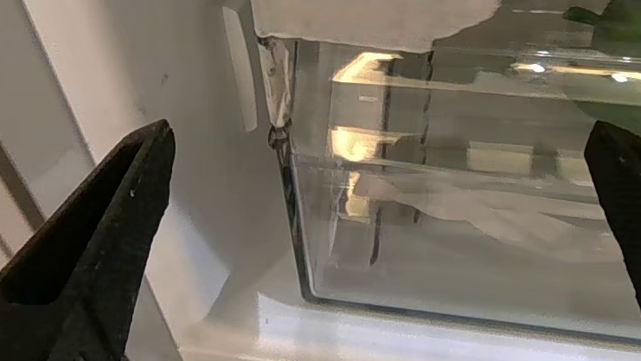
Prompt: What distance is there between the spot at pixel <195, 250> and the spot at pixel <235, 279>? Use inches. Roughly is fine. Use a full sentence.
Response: Going straight from the spot at pixel <195, 250> to the spot at pixel <235, 279> covers 1 in.

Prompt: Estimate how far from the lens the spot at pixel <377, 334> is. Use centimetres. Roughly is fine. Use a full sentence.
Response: The camera is separated from the spot at pixel <377, 334> by 27 cm.

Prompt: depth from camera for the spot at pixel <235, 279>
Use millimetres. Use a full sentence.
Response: The camera sees the spot at pixel <235, 279> at a depth of 270 mm.

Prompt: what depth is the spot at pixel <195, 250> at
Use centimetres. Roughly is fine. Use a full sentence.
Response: Along the camera's viewing axis, the spot at pixel <195, 250> is 26 cm out.

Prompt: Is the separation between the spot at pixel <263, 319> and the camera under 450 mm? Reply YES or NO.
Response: YES

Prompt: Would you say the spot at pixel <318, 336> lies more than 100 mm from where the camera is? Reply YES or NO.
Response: YES

